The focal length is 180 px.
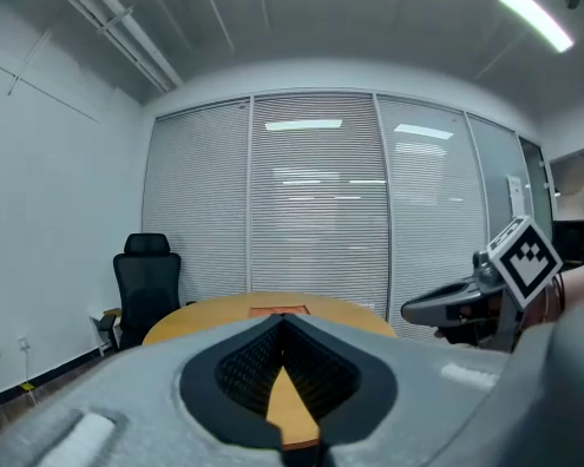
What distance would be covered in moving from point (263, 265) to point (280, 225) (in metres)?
0.331

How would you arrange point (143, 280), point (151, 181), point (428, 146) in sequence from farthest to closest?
1. point (151, 181)
2. point (428, 146)
3. point (143, 280)

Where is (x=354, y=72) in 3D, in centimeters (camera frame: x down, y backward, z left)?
(-155.0, -130.1, -61.2)

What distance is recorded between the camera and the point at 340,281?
1295mm

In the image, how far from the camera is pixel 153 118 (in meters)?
1.406

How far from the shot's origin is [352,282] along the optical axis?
1.290m

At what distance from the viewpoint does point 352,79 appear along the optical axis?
1.303m

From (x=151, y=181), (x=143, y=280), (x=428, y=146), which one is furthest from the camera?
(x=151, y=181)

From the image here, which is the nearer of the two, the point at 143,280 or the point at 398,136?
the point at 143,280

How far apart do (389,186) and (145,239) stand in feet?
6.461

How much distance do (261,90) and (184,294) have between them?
1978mm

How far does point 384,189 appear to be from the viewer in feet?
4.208

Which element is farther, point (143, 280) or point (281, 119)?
point (281, 119)

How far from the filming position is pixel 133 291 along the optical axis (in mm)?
1021

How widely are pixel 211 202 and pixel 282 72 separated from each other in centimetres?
141.2

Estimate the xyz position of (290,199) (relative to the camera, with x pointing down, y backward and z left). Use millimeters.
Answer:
(-255, -1326, 9)

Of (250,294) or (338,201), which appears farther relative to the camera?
(338,201)

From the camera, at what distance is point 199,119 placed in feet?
4.588

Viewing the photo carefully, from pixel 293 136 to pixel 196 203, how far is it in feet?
3.227

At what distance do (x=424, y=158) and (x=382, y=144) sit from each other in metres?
0.403

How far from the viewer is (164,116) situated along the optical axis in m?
1.405

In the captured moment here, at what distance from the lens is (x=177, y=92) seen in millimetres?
1405

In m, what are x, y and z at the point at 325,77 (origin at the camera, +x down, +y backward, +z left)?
(-1.460, -1.319, -0.316)
